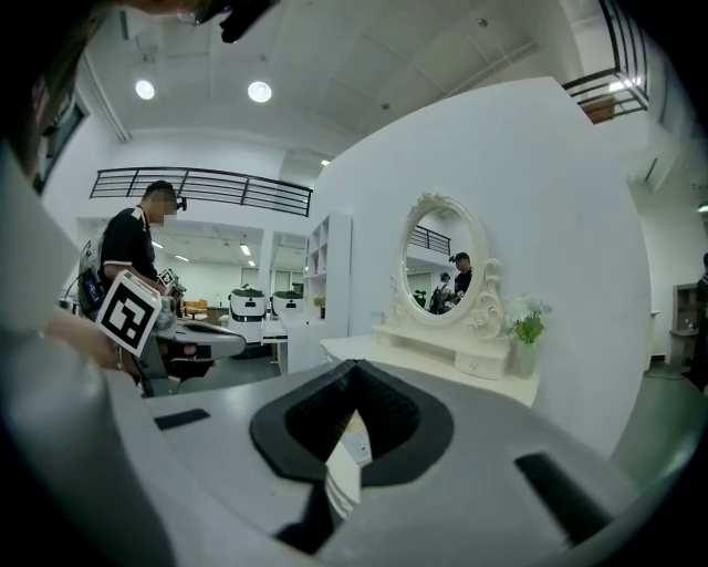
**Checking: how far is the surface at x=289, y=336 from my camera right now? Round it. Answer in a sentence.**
The surface at x=289, y=336 sits about 4 ft away.

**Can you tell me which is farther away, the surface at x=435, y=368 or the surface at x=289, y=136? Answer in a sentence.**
The farther one is the surface at x=289, y=136.

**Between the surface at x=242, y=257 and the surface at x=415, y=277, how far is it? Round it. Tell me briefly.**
Straight line: 20 ft.

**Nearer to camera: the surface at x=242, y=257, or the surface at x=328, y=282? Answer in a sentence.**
The surface at x=328, y=282 is closer.

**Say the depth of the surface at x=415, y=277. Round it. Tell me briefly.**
Somewhere near 3 ft.

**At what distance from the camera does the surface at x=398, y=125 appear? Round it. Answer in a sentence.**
Its depth is about 4 ft.

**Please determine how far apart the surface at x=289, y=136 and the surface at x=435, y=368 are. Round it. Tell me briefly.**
About 18 ft apart.

